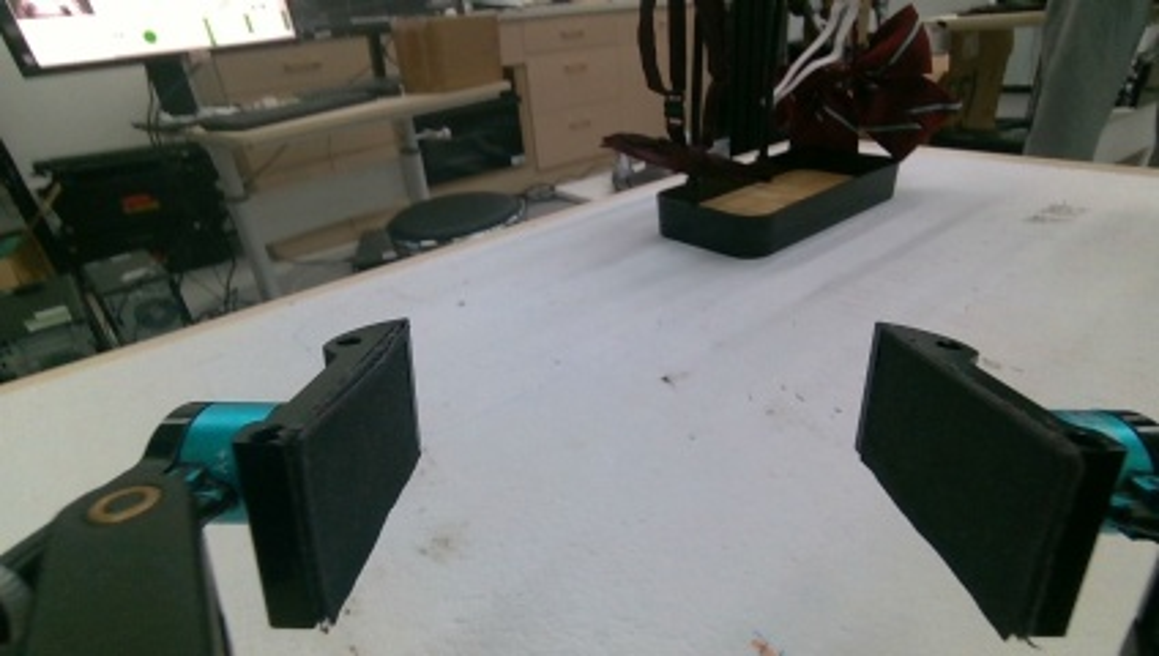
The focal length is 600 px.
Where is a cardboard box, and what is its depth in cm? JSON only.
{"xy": [444, 47], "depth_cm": 152.6}
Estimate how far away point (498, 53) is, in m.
1.661
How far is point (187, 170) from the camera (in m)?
2.176
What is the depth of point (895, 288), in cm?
34.3
